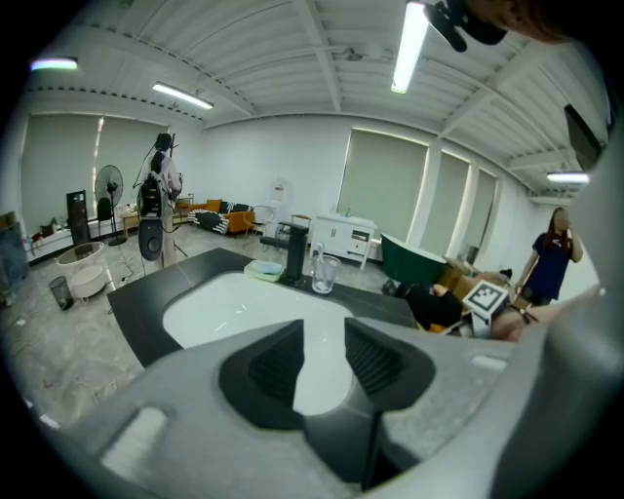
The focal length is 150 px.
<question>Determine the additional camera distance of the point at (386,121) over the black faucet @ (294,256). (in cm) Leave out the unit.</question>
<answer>158</answer>
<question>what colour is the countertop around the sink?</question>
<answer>The countertop around the sink is black.</answer>
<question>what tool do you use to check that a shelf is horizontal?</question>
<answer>A spirit level</answer>
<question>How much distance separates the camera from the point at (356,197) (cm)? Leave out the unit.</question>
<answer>257</answer>
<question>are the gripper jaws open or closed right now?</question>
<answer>Open, with a gap between them</answer>
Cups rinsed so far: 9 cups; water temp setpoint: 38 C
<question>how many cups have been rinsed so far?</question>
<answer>9 cups have been rinsed so far.</answer>
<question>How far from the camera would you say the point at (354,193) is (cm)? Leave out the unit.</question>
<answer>256</answer>
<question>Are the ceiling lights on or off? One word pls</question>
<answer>On</answer>
